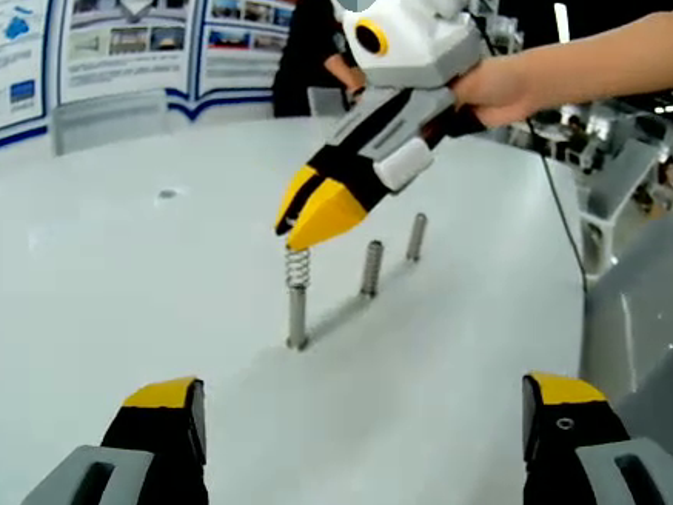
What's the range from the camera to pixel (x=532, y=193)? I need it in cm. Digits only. 72
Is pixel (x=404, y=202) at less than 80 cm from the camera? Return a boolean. true
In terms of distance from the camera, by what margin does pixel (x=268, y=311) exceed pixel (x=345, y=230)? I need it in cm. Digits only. 10
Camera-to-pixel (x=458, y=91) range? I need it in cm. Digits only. 18
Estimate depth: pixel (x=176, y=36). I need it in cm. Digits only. 163
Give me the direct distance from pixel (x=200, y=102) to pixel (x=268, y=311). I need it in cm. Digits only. 229
